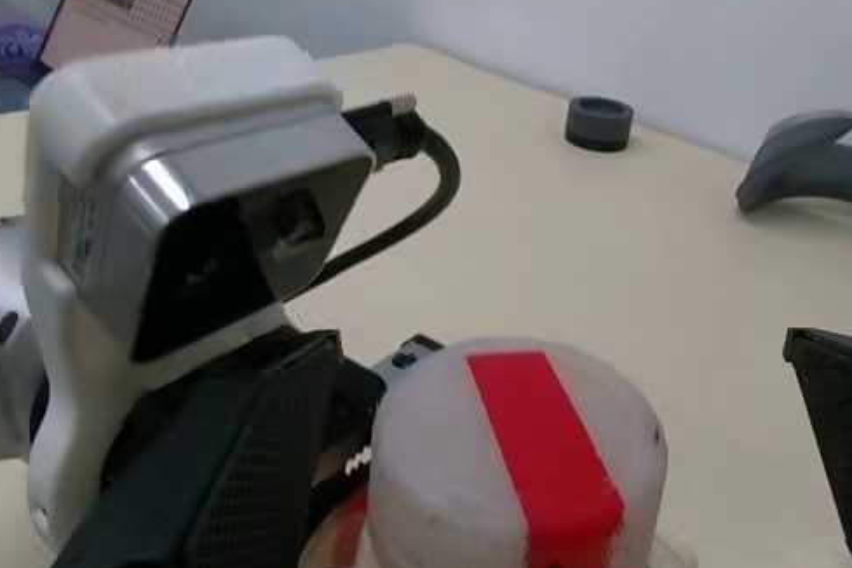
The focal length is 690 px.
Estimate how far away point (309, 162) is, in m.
0.111
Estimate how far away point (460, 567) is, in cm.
8.7
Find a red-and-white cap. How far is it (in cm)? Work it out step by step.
Pixel: (521, 452)
Endpoints: (371, 473), (657, 514)
Span in the image = sqrt((657 - 371)^2 + (514 - 473)^2) = 289 px
True span: about 4.0 cm
Depth = focal length * true span / span in the image = 690 * 4.0 / 289 = 9.6 cm
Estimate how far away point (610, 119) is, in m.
0.656
